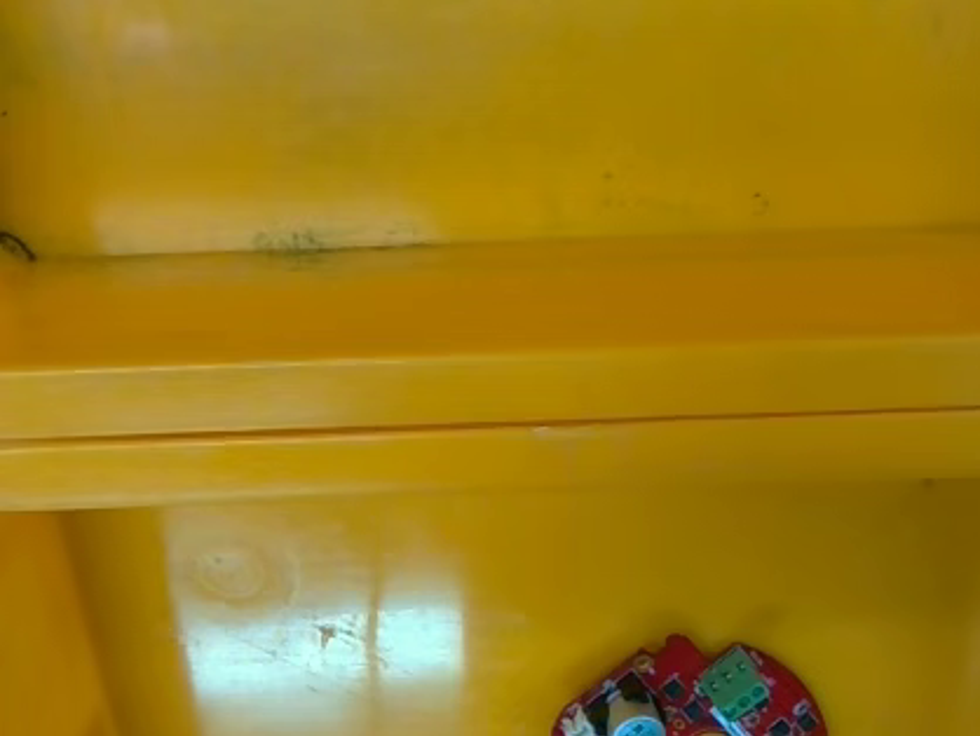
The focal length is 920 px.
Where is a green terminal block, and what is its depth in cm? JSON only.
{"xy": [737, 685], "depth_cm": 26.9}
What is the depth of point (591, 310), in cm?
19.6
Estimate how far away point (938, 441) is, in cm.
18.4
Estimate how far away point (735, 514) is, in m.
0.264
